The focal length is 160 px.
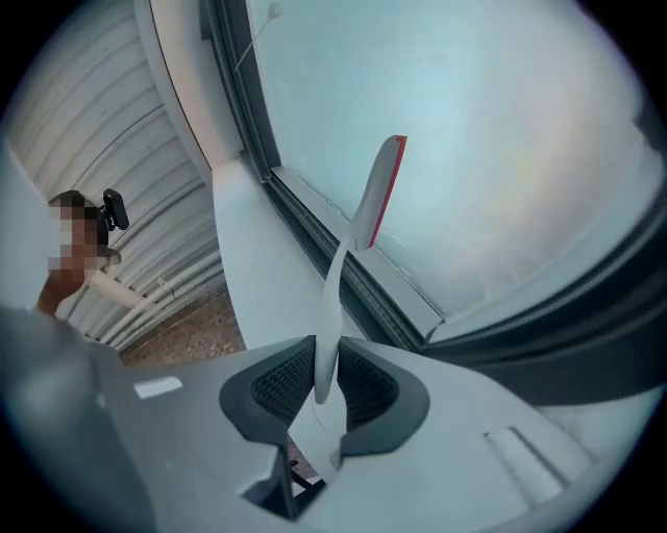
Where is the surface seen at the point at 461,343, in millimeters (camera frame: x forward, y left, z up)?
(138, -146, -94)

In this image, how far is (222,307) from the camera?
1.413 metres

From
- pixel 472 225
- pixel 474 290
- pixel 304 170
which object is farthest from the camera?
pixel 304 170

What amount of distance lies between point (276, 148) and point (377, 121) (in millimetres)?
523

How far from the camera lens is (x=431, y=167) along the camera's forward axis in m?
0.138

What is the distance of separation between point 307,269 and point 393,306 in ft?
0.778

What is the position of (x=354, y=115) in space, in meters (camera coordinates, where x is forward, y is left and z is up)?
(0.177, -0.031, 0.209)

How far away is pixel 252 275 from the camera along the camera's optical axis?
404mm

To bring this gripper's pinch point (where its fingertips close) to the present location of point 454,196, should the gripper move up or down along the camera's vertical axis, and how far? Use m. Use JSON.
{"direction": "up", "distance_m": 0.120}

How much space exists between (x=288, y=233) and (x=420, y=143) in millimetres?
427

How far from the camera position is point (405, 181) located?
0.179m

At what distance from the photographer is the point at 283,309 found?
1.159 ft

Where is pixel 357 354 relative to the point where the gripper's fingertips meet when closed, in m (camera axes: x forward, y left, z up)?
(-0.029, -0.020, 0.002)

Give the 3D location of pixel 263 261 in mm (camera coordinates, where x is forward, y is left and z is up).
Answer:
(429, 200, -2)

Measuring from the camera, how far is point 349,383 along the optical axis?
0.083 metres

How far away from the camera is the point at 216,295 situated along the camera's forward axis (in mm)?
1488

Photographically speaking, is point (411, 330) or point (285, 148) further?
point (285, 148)

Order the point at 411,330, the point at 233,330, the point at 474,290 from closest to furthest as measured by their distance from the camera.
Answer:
1. the point at 474,290
2. the point at 411,330
3. the point at 233,330

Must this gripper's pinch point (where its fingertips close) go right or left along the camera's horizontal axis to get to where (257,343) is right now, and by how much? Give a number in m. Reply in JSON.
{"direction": "left", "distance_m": 0.161}

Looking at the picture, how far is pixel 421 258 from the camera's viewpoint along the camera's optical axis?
22.6cm

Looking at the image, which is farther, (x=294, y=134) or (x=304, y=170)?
(x=304, y=170)

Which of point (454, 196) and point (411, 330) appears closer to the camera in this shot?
point (454, 196)

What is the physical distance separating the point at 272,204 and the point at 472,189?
57.8 cm

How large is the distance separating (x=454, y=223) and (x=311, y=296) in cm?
31.9

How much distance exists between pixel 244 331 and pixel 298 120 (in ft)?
1.708

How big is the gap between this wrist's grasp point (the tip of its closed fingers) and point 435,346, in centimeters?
18.7

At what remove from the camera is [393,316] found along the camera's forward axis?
253 millimetres
